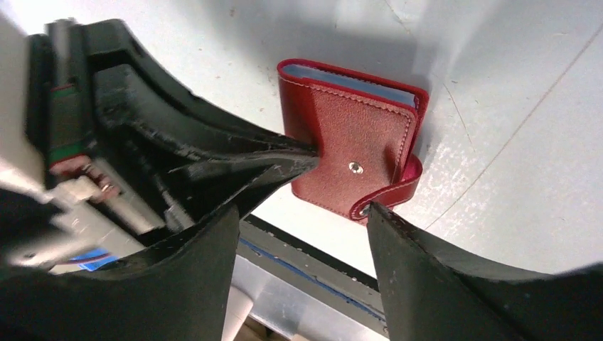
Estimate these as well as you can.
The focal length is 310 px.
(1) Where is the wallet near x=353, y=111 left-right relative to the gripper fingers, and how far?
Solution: I'd say 2.5 centimetres to the right.
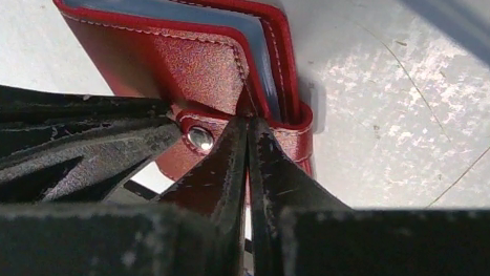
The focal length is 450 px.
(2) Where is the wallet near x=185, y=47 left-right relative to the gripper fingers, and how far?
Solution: I'd say 1.9 centimetres to the left.
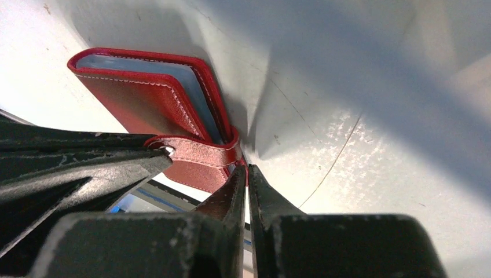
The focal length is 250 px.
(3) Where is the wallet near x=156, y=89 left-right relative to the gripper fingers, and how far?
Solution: I'd say 3.8 centimetres to the left.
